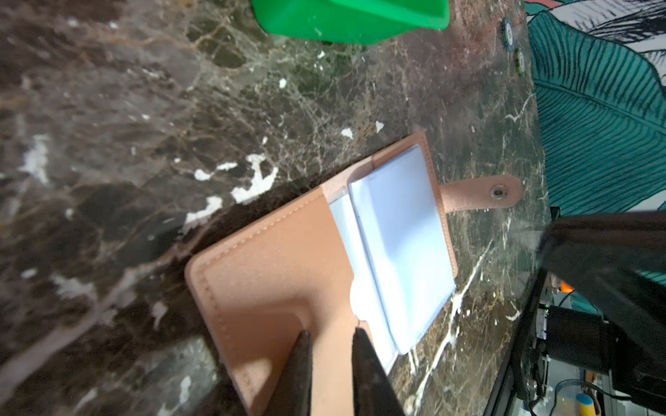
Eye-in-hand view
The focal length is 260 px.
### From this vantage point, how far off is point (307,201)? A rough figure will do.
Approx. 4 inches

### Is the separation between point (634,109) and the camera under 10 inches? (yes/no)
No

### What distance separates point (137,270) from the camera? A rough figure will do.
Approx. 3 inches

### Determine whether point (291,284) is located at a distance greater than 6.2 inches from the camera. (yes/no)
No

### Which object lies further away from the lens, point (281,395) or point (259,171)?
Point (259,171)

